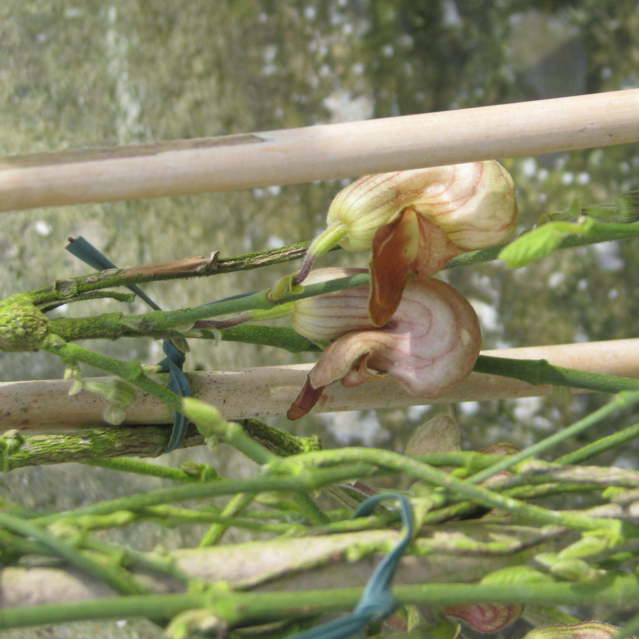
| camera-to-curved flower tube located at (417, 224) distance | 7.3 inches |
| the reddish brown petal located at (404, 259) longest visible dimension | 0.9 inches |
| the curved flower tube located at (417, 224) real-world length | 1.8 inches |
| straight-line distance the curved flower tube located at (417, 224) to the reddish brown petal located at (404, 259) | 0.3 inches |
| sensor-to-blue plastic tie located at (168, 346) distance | 7.5 inches |
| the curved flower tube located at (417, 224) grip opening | 0.8 inches |
